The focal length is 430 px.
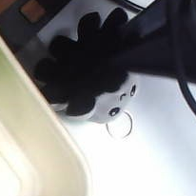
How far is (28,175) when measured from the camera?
0.316m

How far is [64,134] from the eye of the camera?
0.280 m

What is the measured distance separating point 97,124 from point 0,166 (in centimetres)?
8.3

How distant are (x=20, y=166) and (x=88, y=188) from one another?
58 mm

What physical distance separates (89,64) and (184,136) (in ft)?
0.451

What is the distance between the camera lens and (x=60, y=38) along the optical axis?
325 millimetres

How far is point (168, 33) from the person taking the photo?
0.774 feet

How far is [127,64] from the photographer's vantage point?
0.269 m

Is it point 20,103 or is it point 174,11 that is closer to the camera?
point 174,11

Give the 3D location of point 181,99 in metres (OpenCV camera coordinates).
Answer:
(0.076, 0.001, 0.391)

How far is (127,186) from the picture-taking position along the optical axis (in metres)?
0.357

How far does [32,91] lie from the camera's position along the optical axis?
0.275 m

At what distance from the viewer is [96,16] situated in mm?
320

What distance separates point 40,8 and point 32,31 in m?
0.018

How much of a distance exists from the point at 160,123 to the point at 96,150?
0.067 meters

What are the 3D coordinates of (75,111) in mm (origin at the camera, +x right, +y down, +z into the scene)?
(-15, 9, 287)

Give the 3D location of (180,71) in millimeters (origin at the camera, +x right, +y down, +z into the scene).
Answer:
(46, -15, 241)

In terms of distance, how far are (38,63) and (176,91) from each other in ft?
0.453

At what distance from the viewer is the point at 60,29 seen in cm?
34.2
